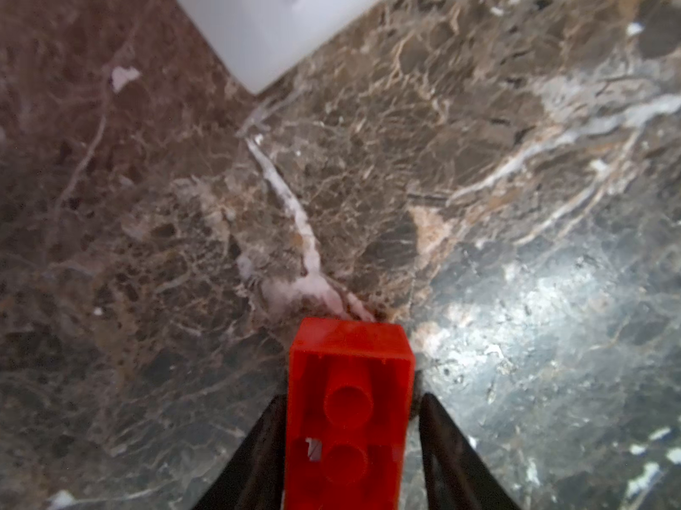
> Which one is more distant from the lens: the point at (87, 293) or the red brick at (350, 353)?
point at (87, 293)
